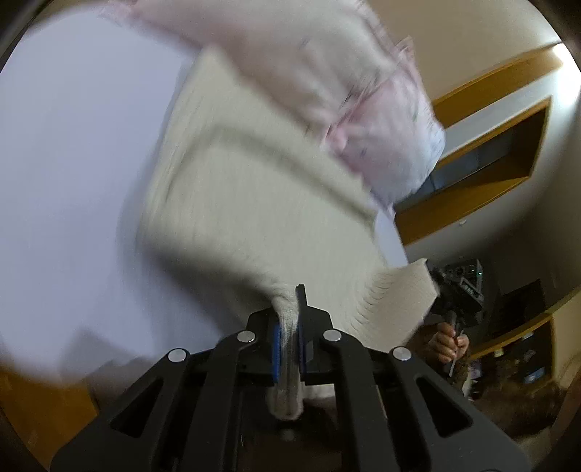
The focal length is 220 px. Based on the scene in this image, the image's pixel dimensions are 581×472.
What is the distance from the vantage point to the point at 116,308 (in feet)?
0.32

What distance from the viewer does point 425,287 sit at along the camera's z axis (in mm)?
287

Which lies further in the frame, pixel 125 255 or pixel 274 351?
pixel 125 255

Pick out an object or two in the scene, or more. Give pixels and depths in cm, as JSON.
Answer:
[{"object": "pale pink patterned garment", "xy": [349, 87], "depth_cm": 38.1}, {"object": "cream ribbed garment", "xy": [232, 189], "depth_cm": 19.5}]

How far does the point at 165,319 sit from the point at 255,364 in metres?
0.08

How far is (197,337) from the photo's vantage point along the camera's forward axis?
0.13 meters

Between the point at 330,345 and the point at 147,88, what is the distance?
0.29 m

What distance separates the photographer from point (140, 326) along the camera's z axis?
4.15 inches

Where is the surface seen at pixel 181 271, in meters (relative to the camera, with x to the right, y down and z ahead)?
(-0.073, 0.019, 0.142)

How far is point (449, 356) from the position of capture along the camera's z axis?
294 mm

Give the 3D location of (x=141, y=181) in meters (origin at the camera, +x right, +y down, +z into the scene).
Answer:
(-0.115, -0.049, 0.145)

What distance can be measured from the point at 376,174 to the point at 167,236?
62.4 cm

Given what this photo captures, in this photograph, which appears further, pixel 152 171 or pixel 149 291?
pixel 152 171

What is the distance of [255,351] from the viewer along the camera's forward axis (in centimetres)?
7.5

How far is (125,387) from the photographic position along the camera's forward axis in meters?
0.08

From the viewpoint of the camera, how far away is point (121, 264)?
0.365ft

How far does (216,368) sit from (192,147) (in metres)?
0.18
